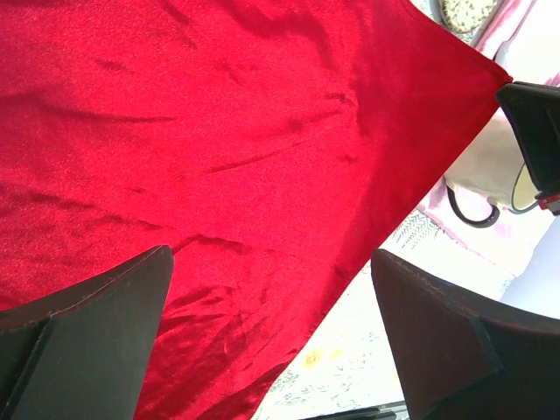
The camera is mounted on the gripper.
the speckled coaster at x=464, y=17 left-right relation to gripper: Right
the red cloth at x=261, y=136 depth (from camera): 259 mm
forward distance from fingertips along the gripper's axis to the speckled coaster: 253 mm
